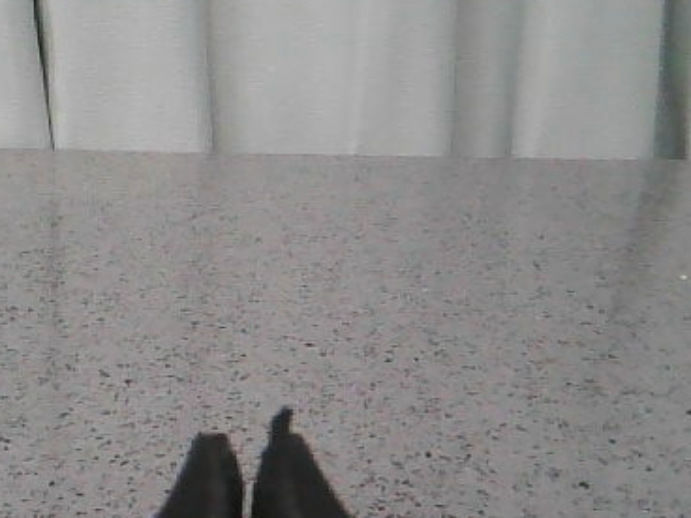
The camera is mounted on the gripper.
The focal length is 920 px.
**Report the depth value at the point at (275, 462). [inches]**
4.1 in.

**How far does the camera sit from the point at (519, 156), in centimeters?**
Estimated at 63.0 cm.

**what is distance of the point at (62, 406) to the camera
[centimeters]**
31.3 cm, roughly.

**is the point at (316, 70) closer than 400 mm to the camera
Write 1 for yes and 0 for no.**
0

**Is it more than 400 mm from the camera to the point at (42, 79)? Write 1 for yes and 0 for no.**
1

